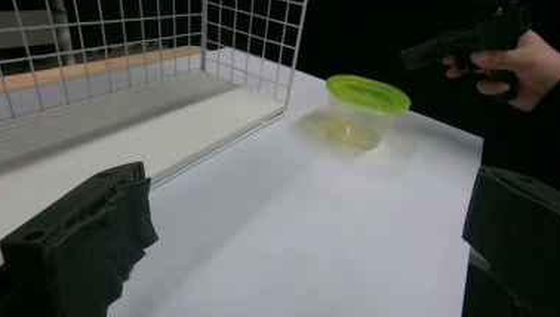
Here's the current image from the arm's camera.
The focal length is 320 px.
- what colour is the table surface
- White
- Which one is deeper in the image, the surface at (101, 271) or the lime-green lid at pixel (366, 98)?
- the lime-green lid at pixel (366, 98)
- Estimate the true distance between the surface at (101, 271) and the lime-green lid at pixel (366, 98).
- approx. 0.361 metres
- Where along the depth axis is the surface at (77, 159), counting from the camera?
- approx. 0.269 metres
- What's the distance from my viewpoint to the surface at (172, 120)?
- approx. 0.352 metres
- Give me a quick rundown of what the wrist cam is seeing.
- A clear plastic container with a green lid sits on a white tabletop, with a white wire rack to the left. A hand at the upper right is holding a dark, pistol-shaped object. Two dark gripper fingers show at the lower left and right edges.
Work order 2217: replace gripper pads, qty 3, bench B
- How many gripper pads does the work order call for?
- 3 pads
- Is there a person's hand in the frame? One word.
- Yes
